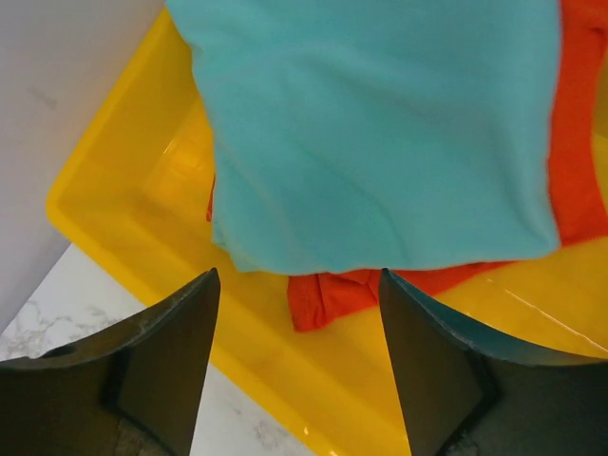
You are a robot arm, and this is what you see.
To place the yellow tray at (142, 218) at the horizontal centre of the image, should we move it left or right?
Right
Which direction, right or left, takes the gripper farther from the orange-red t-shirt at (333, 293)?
Left
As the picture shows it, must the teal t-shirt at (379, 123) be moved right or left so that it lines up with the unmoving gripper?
Left
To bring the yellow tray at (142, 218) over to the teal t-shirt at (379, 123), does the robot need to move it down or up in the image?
Up
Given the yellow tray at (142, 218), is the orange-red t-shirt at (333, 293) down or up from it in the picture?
Down
